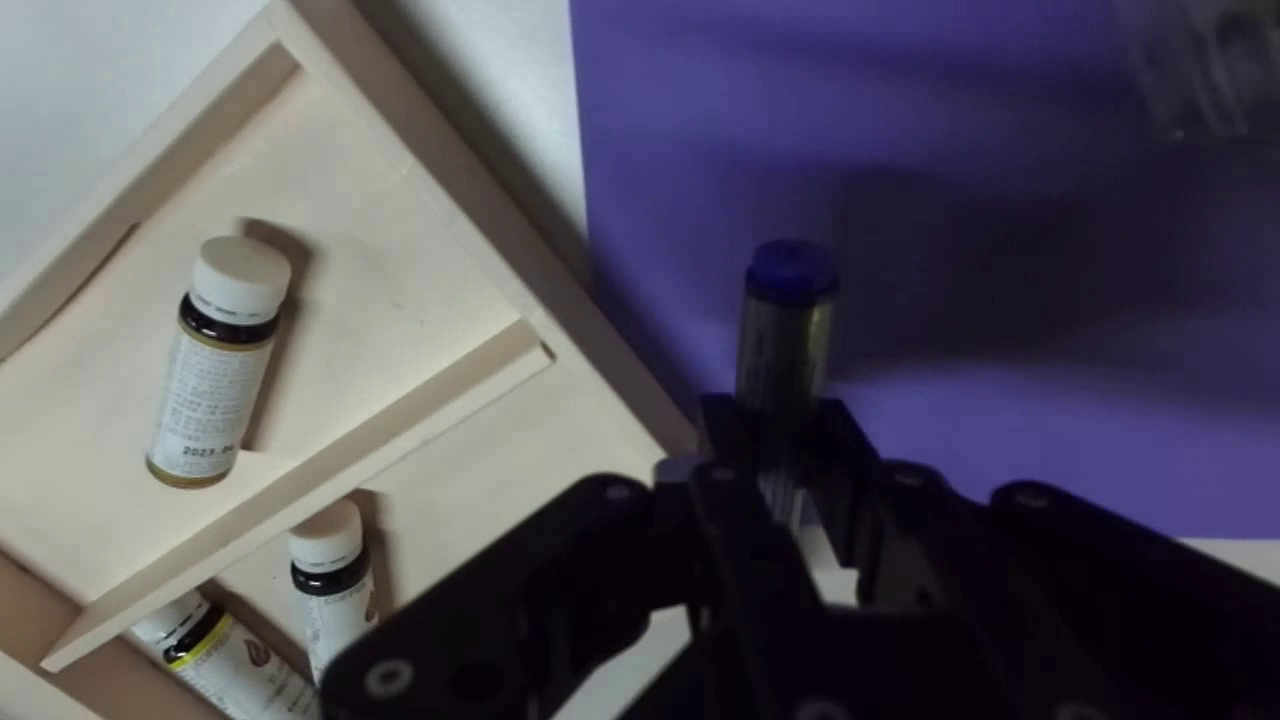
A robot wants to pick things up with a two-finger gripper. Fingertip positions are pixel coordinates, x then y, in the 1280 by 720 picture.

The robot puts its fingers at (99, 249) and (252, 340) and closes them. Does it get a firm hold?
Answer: No

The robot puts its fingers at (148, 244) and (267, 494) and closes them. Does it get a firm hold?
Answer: No

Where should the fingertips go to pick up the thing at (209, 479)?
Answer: [[158, 328], [306, 393]]

